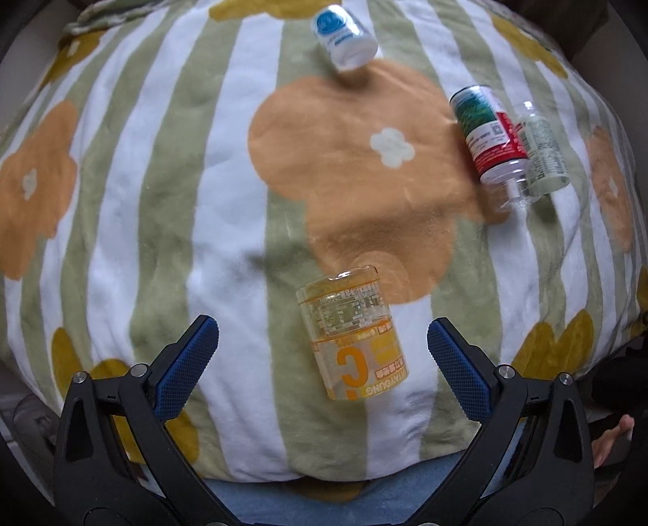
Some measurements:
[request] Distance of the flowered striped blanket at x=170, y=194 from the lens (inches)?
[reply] 7.9 in
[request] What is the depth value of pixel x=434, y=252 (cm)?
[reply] 20.3 cm
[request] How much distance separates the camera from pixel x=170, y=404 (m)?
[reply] 0.061 m
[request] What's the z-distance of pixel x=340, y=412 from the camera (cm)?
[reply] 17.3 cm
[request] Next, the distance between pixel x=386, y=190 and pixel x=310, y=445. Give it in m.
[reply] 0.235 m
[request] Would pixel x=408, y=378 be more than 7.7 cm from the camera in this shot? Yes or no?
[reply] yes
